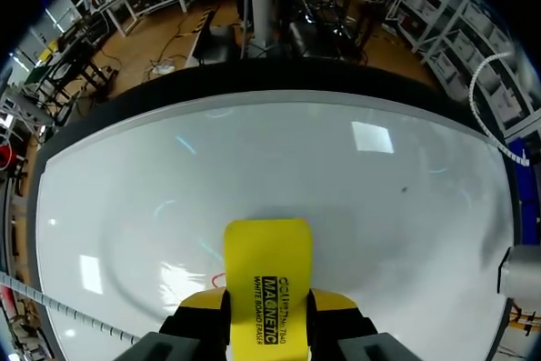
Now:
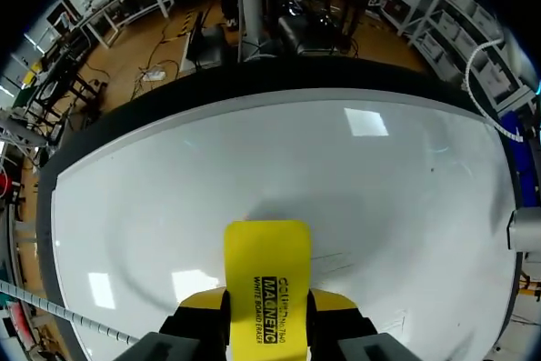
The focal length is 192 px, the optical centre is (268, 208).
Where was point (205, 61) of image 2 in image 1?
[209, 60]
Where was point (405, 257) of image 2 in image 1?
[347, 293]
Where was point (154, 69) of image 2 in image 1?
[164, 63]
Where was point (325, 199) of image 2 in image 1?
[246, 213]
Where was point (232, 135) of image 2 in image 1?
[170, 140]
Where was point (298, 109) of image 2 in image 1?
[239, 113]
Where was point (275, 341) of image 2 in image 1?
moved
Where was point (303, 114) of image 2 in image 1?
[243, 118]
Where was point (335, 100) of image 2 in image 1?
[285, 102]
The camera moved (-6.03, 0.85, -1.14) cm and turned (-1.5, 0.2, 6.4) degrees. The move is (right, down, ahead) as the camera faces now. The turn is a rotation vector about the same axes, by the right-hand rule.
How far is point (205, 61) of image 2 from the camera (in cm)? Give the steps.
In image 1: (209, 60)
Lens distortion: too large to triangulate
Depth ≈ 68.3 cm
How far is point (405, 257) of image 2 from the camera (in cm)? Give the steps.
In image 1: (347, 293)
Lens distortion: too large to triangulate
Depth ≈ 13.8 cm
